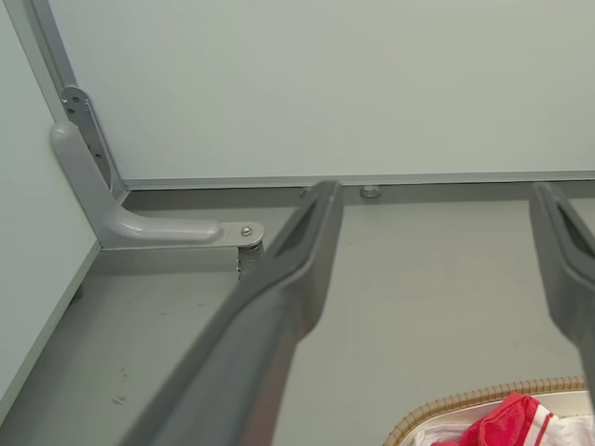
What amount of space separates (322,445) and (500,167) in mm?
526

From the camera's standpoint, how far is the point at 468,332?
64.2 centimetres

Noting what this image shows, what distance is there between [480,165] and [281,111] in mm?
347

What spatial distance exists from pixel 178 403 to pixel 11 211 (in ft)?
1.935

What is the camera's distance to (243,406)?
7.1 cm

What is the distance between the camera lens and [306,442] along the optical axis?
0.568 meters

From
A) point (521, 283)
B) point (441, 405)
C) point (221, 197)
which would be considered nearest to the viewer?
point (441, 405)

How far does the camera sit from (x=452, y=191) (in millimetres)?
893

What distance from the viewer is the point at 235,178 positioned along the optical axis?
2.762ft

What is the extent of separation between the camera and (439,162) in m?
0.773

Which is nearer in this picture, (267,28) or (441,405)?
(441,405)

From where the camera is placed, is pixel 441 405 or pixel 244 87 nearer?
pixel 441 405

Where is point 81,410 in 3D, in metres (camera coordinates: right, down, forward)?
(-0.258, 0.230, 0.652)

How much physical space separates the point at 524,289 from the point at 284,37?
52.9 cm

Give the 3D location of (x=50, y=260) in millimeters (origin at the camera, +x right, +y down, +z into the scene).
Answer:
(-290, 45, 645)

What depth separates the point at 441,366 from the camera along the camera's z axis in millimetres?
609

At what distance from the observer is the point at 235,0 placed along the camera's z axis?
0.651m

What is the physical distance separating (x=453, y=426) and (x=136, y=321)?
0.499 meters

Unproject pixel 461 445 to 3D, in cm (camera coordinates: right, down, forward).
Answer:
(14.2, 19.9, 39.1)

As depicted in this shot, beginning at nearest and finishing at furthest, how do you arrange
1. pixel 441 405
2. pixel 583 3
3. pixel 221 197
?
pixel 441 405, pixel 583 3, pixel 221 197

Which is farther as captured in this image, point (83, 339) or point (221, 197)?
point (221, 197)

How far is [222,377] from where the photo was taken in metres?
0.073
